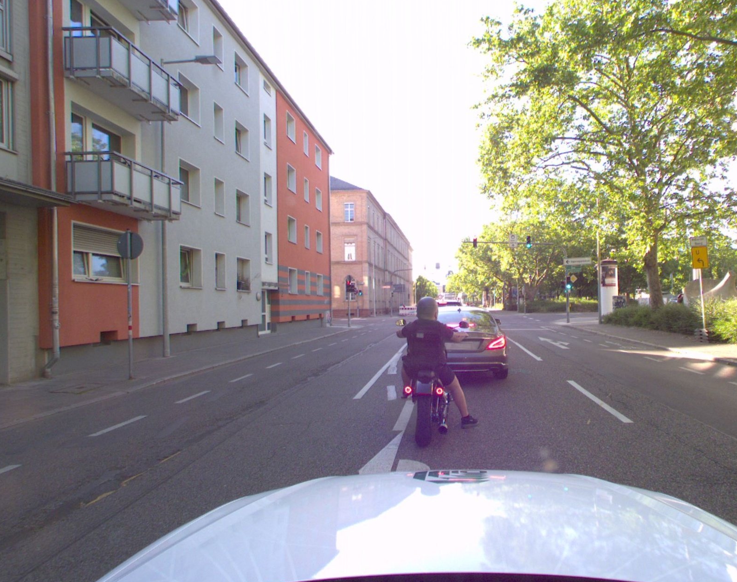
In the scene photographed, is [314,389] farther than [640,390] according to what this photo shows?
Yes

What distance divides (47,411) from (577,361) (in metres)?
10.4

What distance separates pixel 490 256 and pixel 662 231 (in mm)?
44442

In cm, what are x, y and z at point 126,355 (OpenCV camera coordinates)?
(-626, 172, 1330)

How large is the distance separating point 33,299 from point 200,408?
18.2 ft

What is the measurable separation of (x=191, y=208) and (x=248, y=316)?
5481 millimetres

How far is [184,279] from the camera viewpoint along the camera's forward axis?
16.6 meters

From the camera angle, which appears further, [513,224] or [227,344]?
[513,224]

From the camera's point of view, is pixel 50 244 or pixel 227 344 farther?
pixel 227 344

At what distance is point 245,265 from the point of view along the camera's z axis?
2038 cm

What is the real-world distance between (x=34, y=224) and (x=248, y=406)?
22.1 ft

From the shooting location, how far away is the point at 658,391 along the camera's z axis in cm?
671

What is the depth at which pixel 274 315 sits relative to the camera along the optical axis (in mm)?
23456

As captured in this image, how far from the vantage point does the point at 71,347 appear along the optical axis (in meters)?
11.6

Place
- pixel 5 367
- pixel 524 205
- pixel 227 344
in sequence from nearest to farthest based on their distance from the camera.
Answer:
1. pixel 5 367
2. pixel 227 344
3. pixel 524 205

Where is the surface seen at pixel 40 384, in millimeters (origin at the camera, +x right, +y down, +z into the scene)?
(-6366, 1854, 10224)

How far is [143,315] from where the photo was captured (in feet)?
45.1

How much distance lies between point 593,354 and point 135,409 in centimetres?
1073

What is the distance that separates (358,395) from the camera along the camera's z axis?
25.3 ft

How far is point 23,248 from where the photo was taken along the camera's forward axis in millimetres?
10600

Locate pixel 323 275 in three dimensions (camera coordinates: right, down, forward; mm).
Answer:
(-2669, -968, 30978)

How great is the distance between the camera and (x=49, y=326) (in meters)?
10.8

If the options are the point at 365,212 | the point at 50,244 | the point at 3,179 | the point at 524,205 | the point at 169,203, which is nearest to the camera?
the point at 3,179
